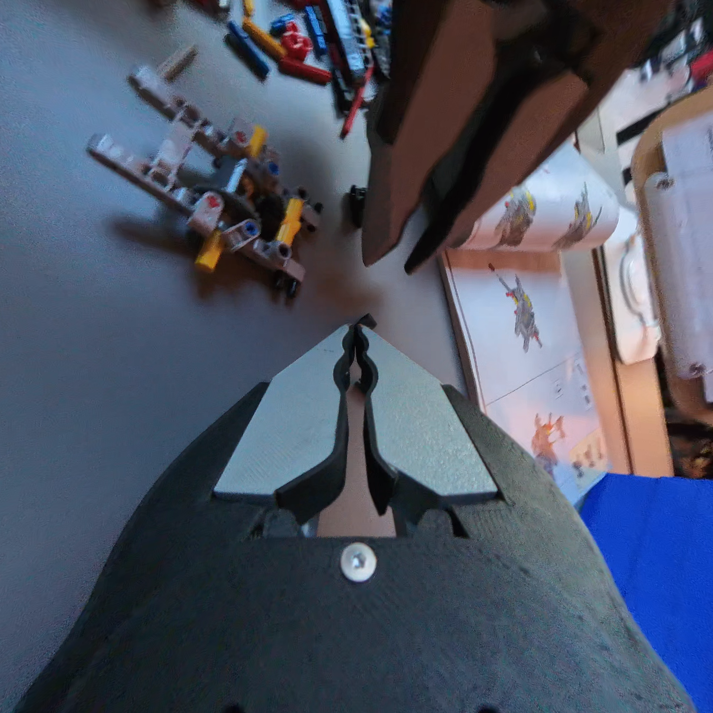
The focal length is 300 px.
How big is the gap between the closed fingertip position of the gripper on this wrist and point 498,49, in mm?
124

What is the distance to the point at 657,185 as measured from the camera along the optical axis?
0.991 ft

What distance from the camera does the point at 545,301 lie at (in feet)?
0.952

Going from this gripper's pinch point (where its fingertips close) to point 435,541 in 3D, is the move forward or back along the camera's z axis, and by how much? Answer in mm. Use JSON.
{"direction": "back", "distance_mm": 100}

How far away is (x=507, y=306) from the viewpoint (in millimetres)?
253

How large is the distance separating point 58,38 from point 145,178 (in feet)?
0.235

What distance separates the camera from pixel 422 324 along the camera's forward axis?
0.205m

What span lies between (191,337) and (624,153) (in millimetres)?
2197

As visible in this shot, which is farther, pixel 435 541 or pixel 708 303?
pixel 708 303

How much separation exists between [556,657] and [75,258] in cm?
16.7

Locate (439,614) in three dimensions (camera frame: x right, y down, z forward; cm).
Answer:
(1.2, 3.8, 4.4)

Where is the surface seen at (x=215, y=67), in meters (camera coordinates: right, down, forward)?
(-0.069, -0.141, 0.146)

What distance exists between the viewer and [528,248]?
0.242 meters

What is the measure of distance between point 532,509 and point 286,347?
12.0cm

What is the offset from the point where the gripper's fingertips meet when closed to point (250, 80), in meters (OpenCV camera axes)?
(-0.054, -0.129, 0.002)

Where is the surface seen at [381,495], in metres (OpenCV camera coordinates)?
(0.006, 0.035, 0.075)

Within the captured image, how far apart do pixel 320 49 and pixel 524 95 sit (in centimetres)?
13.4

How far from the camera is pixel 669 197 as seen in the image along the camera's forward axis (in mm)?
297

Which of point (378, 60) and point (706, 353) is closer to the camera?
point (378, 60)

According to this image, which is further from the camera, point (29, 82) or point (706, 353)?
point (706, 353)

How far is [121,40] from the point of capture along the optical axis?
0.125 meters

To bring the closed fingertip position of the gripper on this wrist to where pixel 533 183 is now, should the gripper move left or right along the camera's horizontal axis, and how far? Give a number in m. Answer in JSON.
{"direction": "right", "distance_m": 0.130}

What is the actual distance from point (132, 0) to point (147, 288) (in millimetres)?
127

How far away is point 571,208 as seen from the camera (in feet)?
0.791

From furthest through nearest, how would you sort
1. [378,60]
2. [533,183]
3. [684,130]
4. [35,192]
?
[684,130] > [533,183] > [378,60] > [35,192]

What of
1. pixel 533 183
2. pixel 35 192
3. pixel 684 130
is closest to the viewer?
pixel 35 192

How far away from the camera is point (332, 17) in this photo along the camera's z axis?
0.175m
